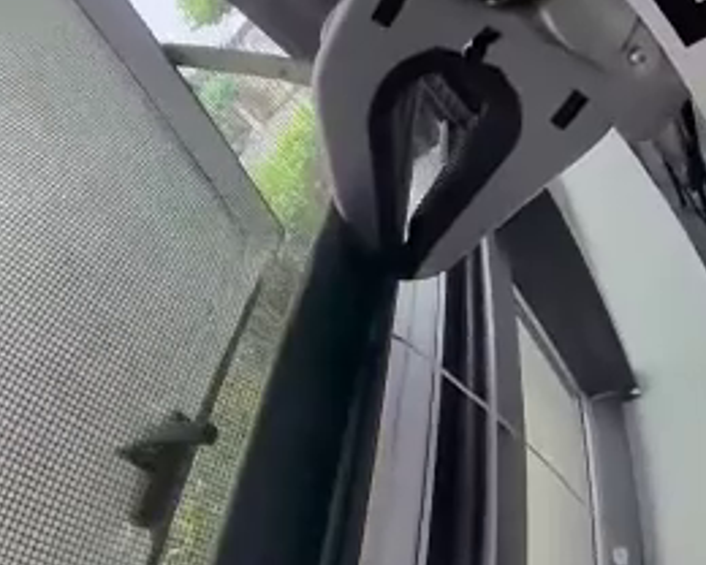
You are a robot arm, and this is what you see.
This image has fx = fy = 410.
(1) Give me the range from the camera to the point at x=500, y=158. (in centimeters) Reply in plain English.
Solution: The range from the camera to the point at x=500, y=158 is 14.6 cm.
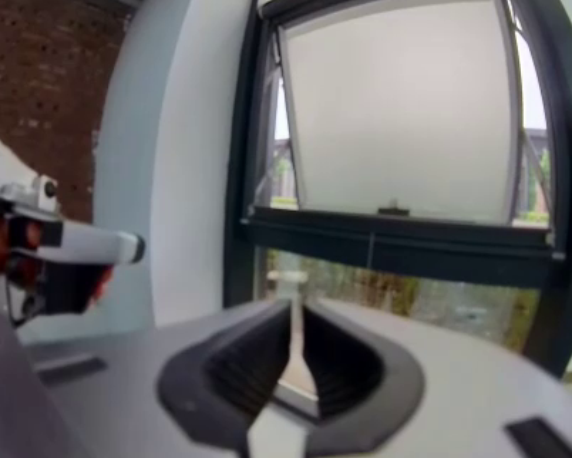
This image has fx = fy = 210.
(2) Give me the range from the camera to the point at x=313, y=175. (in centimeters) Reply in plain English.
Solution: The range from the camera to the point at x=313, y=175 is 86.7 cm.
